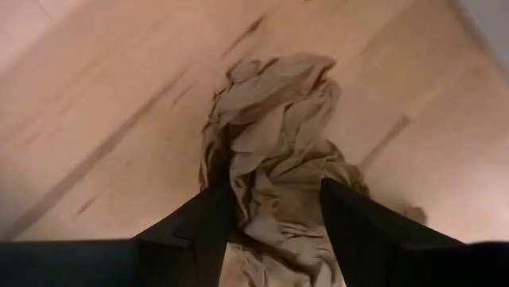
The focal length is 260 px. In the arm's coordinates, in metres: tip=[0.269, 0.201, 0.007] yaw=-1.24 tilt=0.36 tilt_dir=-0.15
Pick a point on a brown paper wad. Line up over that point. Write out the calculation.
Brown paper wad: at (270, 159)
Spot straight below the gripper: (279, 190)
Offset right in the picture: about -0.003 m
Offset up in the picture: about 0.013 m
Picture right, in the arm's axes = (cos(yaw), sin(yaw)) = (cos(-1.24), sin(-1.24)) = (0.325, -0.946)
Picture up, in the arm's axes = (-sin(yaw), cos(yaw)) = (0.946, 0.325)
Move = offset right * picture right + offset up * picture up = -0.003 * (0.325, -0.946) + 0.013 * (0.946, 0.325) = (0.011, 0.007) m
Target = tip + move = (0.269, 0.201) + (0.011, 0.007) = (0.280, 0.208) m
Length of the move = sqrt(0.011^2 + 0.007^2) = 0.013 m
Already lined up (within 0.02 m)? 0.013 < 0.02, so yes
